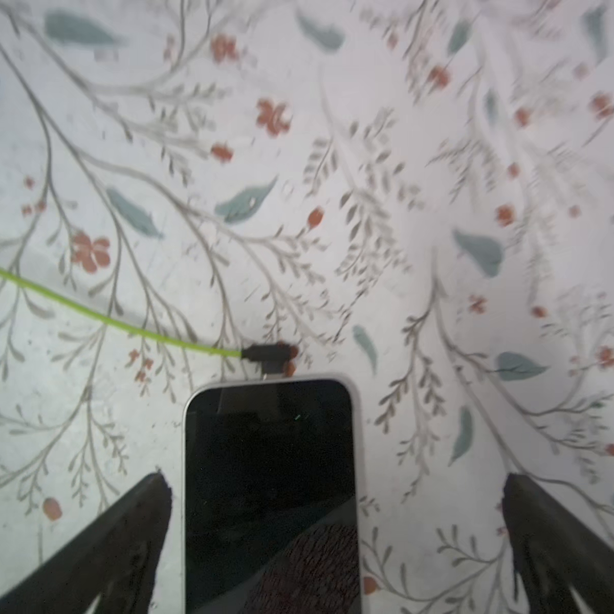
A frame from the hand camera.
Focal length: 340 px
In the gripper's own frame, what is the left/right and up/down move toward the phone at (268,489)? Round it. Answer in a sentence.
The gripper should go 3 cm to the left and 5 cm down.

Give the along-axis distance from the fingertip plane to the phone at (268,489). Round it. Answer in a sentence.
Along the tool axis, the phone at (268,489) sits beyond the tool tip by 4 cm.

